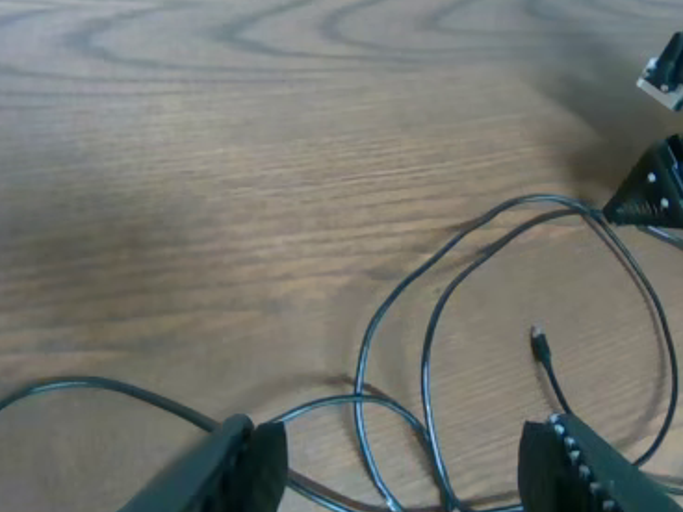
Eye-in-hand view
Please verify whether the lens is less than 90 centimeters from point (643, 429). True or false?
true

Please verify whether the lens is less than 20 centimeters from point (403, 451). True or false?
false

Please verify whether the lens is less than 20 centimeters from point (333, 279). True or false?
false

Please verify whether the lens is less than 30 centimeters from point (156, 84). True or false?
false

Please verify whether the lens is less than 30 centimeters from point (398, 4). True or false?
false

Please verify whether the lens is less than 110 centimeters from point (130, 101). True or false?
true

